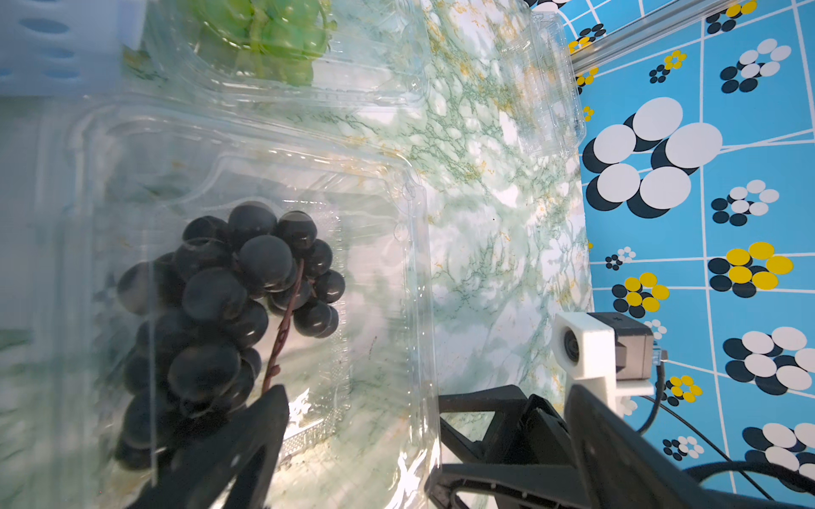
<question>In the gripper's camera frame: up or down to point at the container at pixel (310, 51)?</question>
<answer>To face the container at pixel (310, 51) head-on, the arm should shift in its camera frame up.</answer>
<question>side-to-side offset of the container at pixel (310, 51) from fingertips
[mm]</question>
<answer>The arm's lateral step to align the jaws with the container at pixel (310, 51) is 68mm left.</answer>
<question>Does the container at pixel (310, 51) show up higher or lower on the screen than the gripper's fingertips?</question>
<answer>The container at pixel (310, 51) is higher in the photo.</answer>
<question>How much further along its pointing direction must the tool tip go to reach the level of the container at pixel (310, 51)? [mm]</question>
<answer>Ignoring sideways offset, the container at pixel (310, 51) is ahead of the fingertips along the tool axis by 142mm.</answer>
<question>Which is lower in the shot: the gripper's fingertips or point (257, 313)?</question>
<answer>The gripper's fingertips are lower in the shot.</answer>
